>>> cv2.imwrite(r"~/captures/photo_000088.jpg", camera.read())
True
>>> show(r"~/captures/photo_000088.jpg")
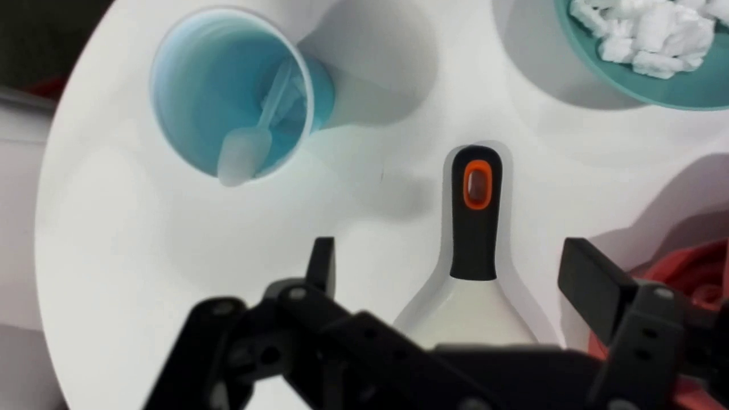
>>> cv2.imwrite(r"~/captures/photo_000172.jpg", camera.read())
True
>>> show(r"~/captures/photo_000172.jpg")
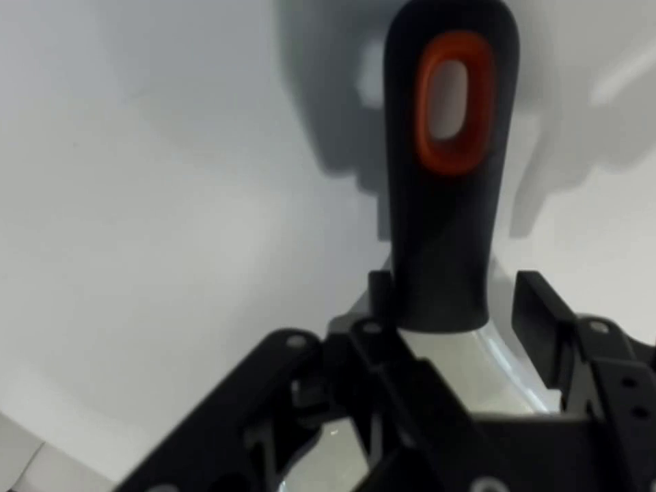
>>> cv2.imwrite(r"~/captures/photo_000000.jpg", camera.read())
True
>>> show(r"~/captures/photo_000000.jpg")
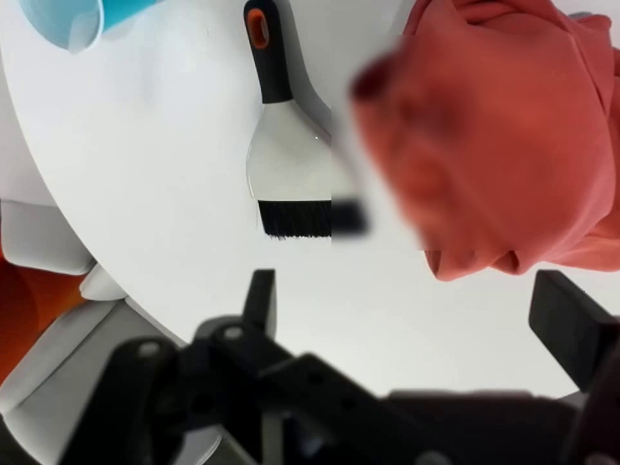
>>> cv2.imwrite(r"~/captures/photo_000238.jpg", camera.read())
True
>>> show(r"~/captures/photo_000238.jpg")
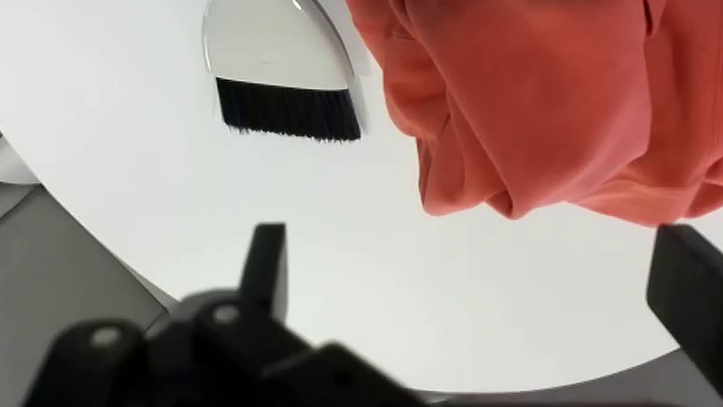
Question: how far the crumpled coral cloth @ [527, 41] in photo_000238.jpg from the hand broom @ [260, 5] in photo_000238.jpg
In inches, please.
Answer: 10.6

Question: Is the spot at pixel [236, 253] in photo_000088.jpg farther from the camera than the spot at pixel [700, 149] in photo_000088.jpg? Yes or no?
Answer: Yes.

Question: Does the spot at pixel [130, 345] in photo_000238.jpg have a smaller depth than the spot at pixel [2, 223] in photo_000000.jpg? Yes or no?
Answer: Yes.

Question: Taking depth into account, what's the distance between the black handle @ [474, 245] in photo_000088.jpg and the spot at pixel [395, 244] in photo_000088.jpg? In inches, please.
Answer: 2.8

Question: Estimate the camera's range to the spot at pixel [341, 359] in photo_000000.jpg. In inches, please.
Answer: 31.5

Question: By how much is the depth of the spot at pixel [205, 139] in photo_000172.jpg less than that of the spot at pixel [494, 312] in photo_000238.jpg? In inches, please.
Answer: 22.1

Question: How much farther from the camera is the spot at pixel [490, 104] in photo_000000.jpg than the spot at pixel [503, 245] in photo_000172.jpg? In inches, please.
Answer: 6.0

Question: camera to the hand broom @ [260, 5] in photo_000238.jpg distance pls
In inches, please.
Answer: 22.4

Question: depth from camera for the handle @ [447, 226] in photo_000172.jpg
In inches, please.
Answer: 6.6

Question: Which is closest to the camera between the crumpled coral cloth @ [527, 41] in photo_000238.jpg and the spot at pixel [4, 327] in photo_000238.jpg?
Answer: crumpled coral cloth @ [527, 41] in photo_000238.jpg

